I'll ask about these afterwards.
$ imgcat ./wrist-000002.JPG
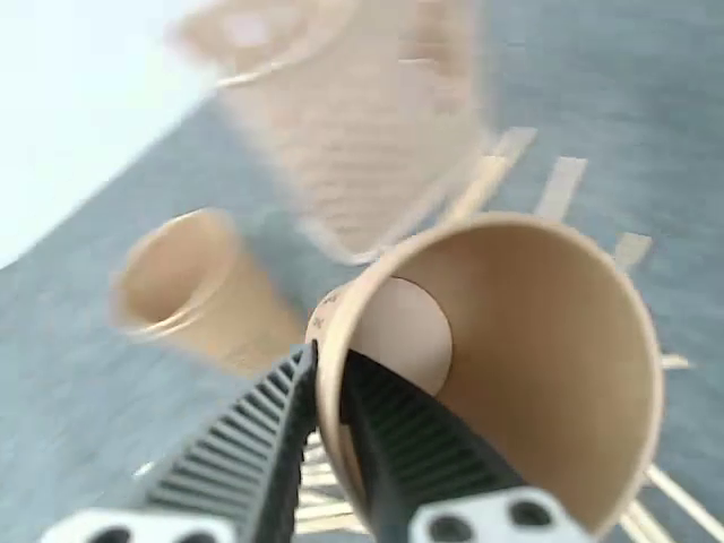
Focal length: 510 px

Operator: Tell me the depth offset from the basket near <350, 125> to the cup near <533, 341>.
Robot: -10.9 cm
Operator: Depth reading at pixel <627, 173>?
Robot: 31.5 cm
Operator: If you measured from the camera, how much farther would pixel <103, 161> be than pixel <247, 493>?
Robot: 37.8 cm
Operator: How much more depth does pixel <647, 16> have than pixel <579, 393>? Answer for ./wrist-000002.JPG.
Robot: 23.1 cm
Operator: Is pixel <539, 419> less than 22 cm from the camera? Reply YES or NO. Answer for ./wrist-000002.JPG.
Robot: YES
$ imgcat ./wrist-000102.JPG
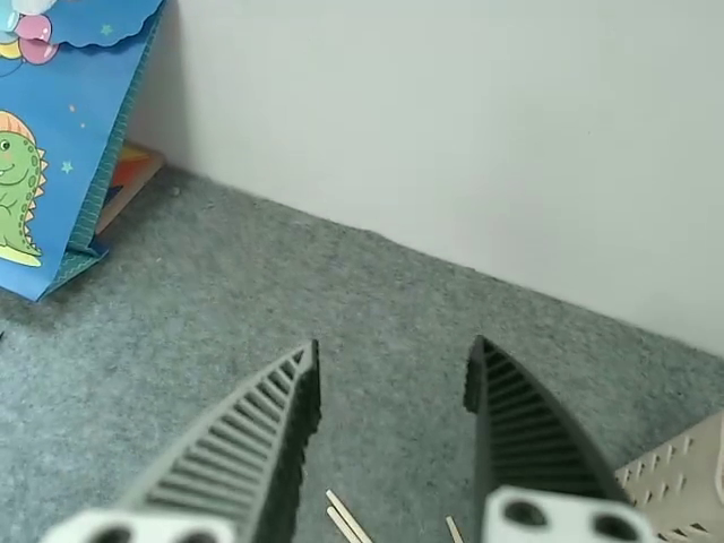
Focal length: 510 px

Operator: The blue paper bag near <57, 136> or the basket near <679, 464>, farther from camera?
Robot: the blue paper bag
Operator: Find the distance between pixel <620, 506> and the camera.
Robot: 7.6 cm
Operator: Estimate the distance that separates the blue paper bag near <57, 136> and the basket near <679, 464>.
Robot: 49.3 cm
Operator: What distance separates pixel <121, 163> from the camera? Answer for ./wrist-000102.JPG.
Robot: 52.2 cm
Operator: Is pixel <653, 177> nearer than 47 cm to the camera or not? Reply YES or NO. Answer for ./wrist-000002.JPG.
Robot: YES
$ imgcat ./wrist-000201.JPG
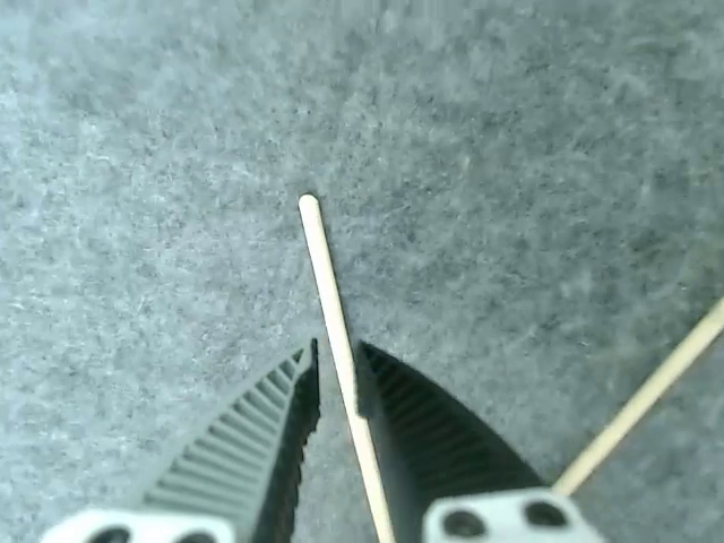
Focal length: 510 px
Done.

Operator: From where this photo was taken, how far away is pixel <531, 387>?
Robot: 16.7 cm
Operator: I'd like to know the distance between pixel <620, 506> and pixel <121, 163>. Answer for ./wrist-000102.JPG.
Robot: 54.7 cm
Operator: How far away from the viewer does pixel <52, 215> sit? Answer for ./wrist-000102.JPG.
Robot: 40.5 cm
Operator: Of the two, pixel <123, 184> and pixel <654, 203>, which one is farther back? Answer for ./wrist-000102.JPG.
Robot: pixel <123, 184>
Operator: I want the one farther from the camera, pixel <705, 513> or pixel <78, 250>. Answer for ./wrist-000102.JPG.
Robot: pixel <78, 250>
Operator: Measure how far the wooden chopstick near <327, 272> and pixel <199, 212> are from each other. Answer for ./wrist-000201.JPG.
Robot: 4.1 cm
